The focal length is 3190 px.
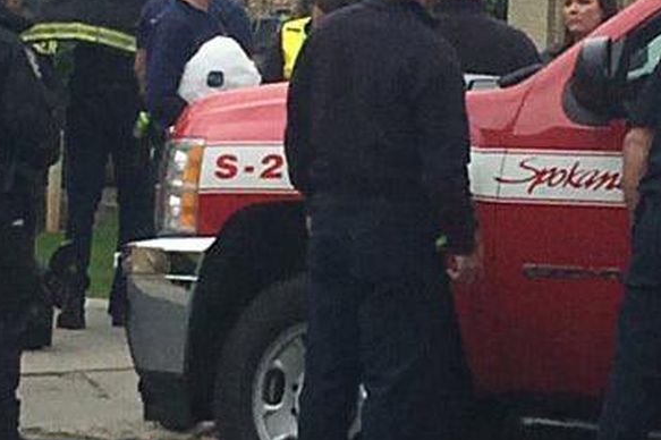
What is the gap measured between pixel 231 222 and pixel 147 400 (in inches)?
27.7

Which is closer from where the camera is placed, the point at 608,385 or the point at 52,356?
the point at 608,385

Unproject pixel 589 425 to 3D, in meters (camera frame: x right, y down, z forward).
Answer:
(0.80, 0.64, 9.89)

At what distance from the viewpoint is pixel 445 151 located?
9.34m

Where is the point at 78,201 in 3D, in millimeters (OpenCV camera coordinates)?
(-1227, -91, 15522)

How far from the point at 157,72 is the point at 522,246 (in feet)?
14.1

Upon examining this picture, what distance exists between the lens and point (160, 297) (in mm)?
10627

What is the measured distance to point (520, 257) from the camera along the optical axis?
386 inches

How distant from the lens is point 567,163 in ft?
31.9

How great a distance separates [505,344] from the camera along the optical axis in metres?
9.91

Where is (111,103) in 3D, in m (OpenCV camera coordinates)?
(-1.05, -0.56, 15.32)

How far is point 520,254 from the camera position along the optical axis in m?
9.79

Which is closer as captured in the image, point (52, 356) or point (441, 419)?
point (441, 419)

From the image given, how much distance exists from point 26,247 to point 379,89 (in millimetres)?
2808

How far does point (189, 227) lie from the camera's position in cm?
1060

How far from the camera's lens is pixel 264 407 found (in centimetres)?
1042

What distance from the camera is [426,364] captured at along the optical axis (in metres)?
9.60

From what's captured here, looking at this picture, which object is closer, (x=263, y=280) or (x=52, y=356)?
(x=263, y=280)

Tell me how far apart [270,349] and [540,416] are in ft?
3.13

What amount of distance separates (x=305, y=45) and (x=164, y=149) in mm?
1325

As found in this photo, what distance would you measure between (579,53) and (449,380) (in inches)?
42.8
